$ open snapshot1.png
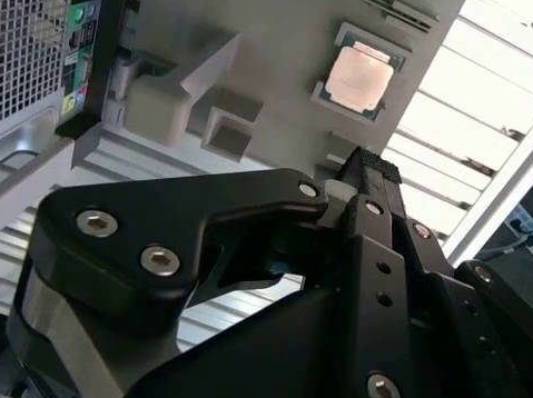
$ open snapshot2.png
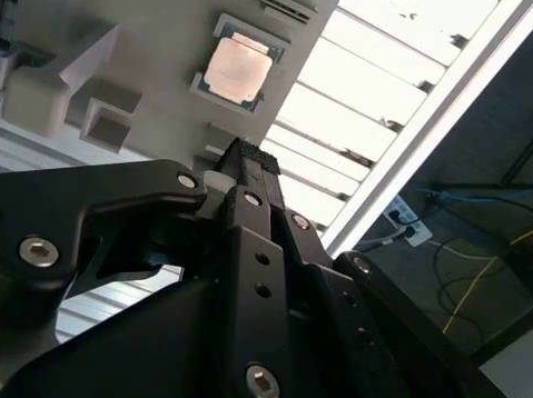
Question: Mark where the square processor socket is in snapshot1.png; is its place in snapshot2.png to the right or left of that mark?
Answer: left

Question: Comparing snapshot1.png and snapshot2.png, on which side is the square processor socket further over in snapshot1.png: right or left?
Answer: right

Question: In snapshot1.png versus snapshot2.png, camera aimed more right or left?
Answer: left

